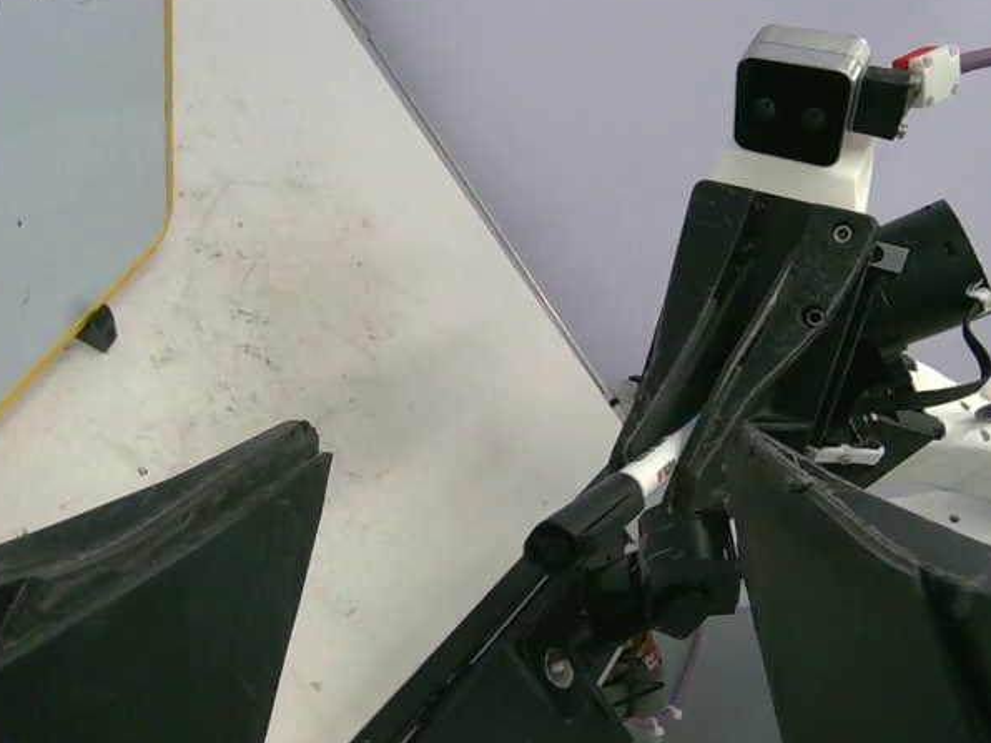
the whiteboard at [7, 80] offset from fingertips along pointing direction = 174 mm
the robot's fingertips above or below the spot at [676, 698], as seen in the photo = above
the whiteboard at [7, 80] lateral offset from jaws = left: 206 mm
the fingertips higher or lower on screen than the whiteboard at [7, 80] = lower
